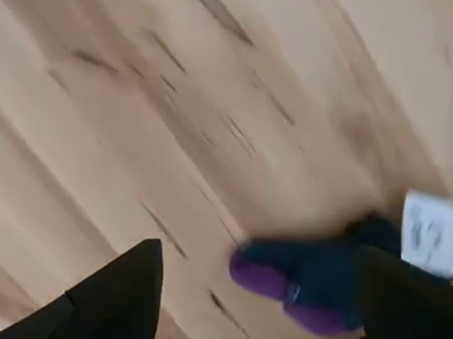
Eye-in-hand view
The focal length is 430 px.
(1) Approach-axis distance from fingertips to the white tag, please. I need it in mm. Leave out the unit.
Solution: 158
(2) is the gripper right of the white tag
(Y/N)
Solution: N.
